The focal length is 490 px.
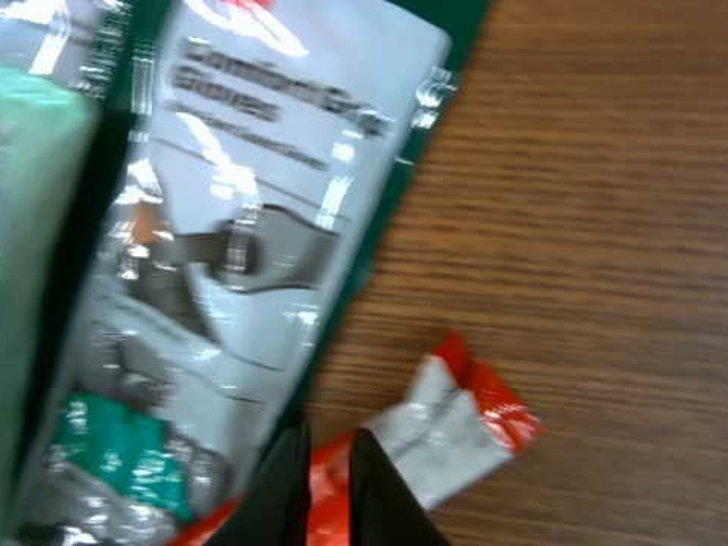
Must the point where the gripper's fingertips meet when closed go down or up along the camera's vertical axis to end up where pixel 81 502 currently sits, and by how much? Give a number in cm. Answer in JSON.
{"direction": "down", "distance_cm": 2.8}

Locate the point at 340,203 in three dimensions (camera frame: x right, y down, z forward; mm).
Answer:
(-6, -17, 123)

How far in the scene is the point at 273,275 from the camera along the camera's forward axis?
12.5cm

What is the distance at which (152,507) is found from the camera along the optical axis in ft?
0.416

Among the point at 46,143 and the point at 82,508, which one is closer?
the point at 46,143

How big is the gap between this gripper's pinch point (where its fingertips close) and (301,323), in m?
0.039

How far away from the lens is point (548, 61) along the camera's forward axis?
0.117 metres

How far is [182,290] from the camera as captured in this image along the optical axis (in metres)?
0.125

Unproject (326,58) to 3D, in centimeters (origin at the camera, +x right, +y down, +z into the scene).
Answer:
(-0.9, -5.3, 12.0)

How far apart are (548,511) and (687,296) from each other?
0.201 ft

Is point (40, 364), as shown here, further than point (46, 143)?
Yes

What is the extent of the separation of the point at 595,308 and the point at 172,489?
0.383 feet

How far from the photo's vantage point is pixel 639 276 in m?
0.119

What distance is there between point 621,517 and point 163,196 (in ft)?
0.456

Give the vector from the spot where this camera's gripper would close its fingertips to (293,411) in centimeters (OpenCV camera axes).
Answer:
(-1.1, 0.1, 3.2)

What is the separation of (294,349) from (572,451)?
72 mm

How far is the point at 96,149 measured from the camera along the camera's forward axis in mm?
122

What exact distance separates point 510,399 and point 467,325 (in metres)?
0.020

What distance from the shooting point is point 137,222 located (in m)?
0.124

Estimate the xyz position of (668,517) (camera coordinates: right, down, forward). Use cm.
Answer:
(7.2, 5.8, 12.2)

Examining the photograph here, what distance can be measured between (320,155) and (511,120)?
46 millimetres

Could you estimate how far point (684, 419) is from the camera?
0.120m

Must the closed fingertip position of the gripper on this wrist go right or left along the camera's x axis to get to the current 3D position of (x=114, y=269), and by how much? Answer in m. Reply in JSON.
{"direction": "left", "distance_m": 0.059}

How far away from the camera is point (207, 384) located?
12.7cm
